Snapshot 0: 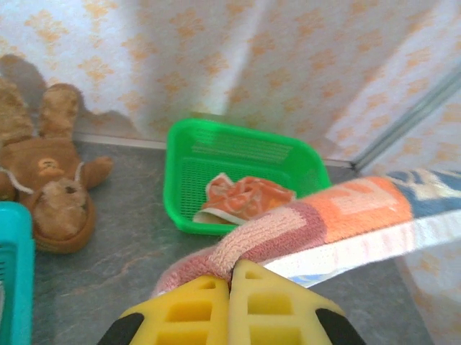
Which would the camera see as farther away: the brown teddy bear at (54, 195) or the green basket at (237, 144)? the green basket
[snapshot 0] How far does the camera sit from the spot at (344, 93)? 0.671 metres
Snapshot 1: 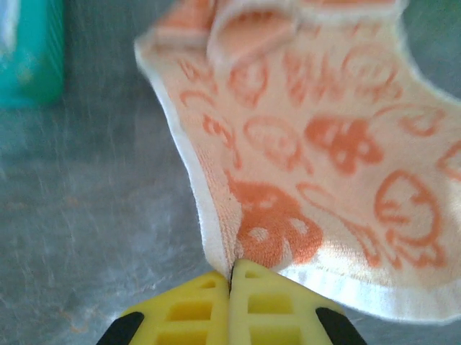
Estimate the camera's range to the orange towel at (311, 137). 0.237 metres
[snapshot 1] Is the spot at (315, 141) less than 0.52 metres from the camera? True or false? true
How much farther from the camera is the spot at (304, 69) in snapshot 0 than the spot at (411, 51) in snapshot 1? 0.322 metres
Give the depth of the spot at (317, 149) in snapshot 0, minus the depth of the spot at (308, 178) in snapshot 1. 0.630 metres
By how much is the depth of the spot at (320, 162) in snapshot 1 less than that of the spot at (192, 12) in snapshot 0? 0.240 metres
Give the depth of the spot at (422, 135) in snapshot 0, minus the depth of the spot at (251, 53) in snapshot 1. 0.497 metres
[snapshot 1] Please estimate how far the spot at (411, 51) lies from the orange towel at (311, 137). 0.149 metres
